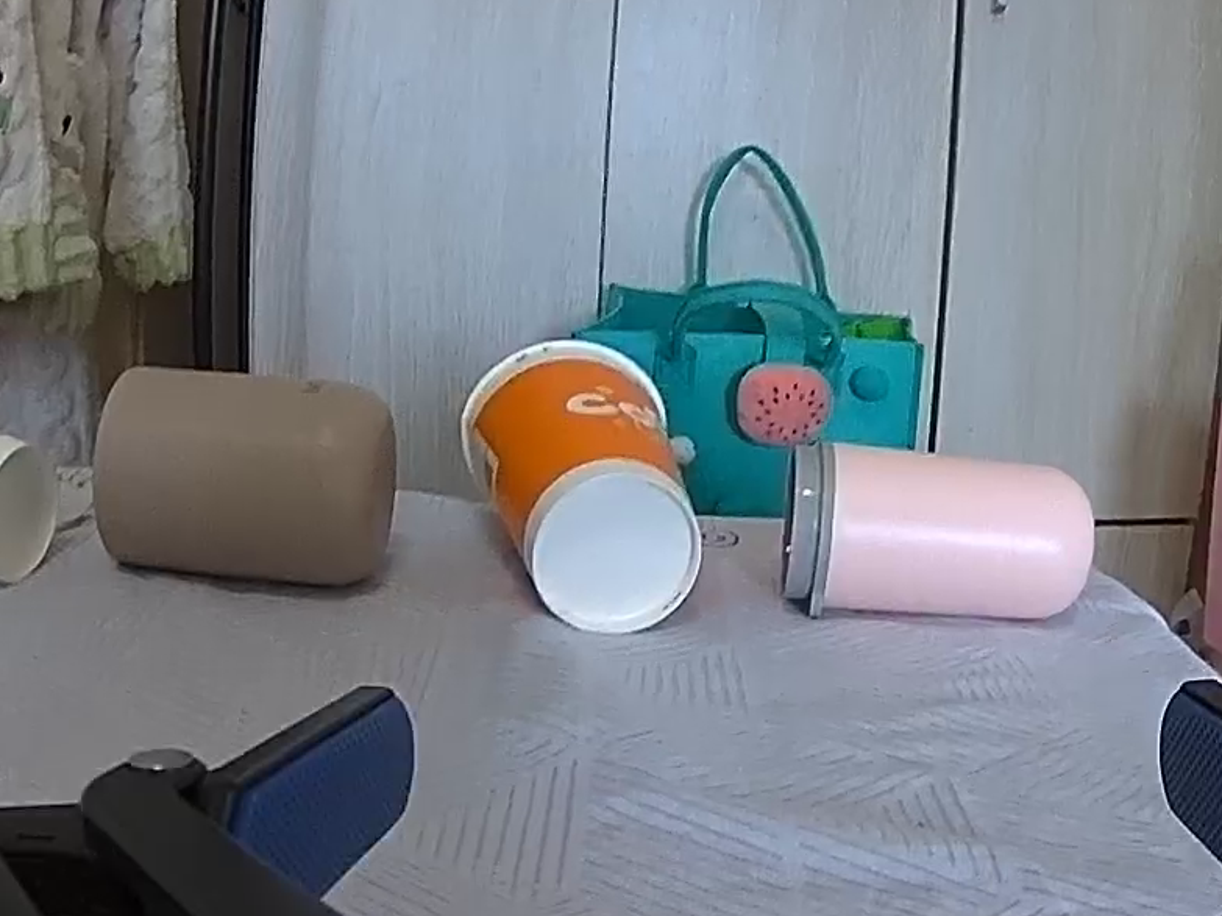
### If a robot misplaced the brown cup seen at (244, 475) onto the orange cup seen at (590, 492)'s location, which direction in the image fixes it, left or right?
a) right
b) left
b

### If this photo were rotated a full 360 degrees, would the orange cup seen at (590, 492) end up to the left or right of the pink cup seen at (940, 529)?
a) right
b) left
b

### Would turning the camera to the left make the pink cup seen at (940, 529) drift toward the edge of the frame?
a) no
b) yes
b

